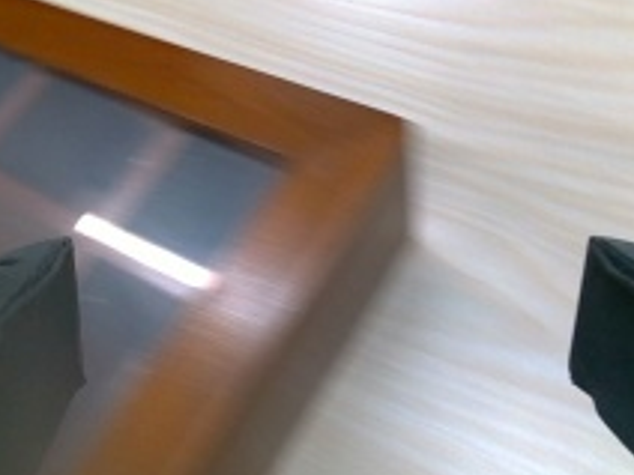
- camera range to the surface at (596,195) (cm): 22.3
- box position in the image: (85,174)
